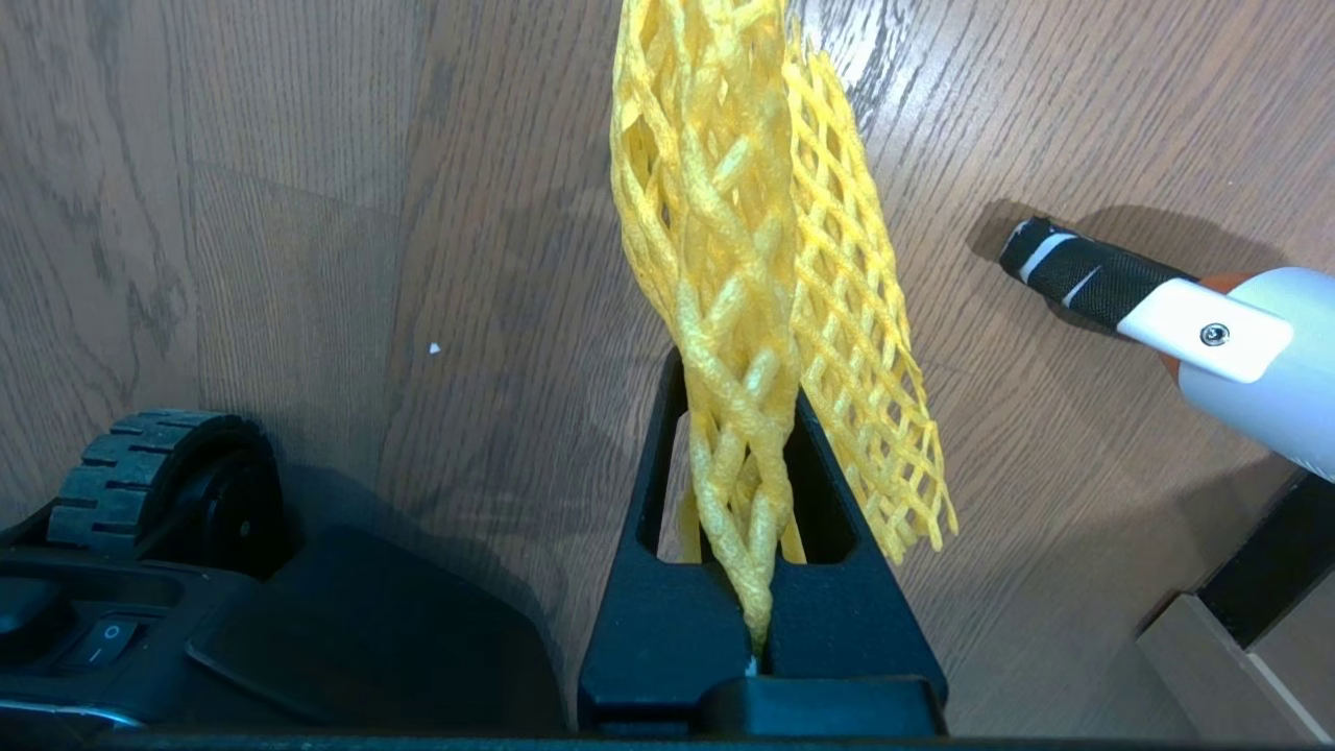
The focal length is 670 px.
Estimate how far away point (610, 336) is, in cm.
43.7
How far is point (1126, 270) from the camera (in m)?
0.307
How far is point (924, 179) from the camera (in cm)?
38.3
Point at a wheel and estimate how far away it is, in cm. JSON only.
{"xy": [131, 478], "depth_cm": 38.0}
